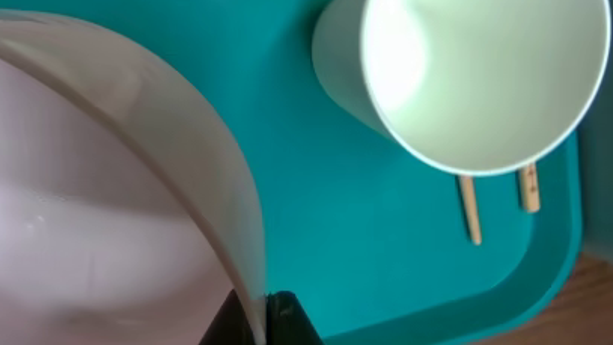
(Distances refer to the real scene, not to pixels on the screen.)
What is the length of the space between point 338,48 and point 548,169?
0.463ft

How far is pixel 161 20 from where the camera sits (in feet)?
0.63

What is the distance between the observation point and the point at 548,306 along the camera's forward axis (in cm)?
27.9

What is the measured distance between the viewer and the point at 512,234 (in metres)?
0.26

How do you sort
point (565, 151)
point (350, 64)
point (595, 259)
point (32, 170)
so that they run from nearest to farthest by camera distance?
point (32, 170) < point (350, 64) < point (565, 151) < point (595, 259)

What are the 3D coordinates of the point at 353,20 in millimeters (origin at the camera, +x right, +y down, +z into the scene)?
(13, -45, 143)

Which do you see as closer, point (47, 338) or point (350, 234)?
point (47, 338)

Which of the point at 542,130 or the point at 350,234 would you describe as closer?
the point at 542,130

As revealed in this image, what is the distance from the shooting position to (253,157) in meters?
0.21

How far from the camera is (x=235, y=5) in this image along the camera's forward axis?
0.650ft

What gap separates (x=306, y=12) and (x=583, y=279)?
208 mm

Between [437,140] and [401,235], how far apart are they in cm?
7.4

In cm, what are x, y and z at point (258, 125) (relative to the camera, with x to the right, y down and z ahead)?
(-2.1, -2.0, 21.2)

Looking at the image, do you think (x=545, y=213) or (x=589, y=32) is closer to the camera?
(x=589, y=32)

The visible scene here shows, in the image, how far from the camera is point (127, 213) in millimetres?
135

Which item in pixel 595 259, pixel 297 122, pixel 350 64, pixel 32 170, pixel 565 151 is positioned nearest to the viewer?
pixel 32 170

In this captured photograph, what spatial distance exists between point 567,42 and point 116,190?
0.469ft

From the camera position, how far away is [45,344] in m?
0.13

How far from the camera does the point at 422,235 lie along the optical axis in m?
0.24

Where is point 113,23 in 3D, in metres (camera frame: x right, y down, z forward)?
(-0.078, -0.060, 0.187)

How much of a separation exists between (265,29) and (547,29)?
0.10 meters

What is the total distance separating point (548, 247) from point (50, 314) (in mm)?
227

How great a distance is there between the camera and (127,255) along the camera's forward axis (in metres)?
0.14
